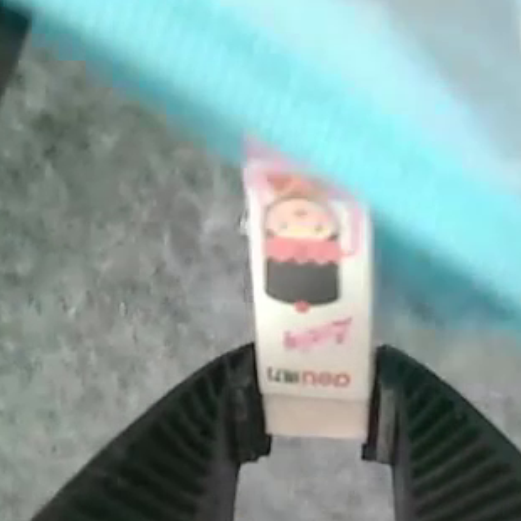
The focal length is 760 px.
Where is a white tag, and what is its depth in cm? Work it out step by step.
Position in the image: (308, 232)
Edge pixels: (255, 300), (372, 293)
Apparent span = sqrt((372 - 255)^2 + (300 - 293)^2) = 117 px
True span: about 1.7 cm
Depth = focal length * true span / apparent span = 760 * 1.7 / 117 = 11.0 cm
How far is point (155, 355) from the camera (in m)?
0.220
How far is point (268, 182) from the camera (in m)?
0.103
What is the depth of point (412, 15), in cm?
17.6
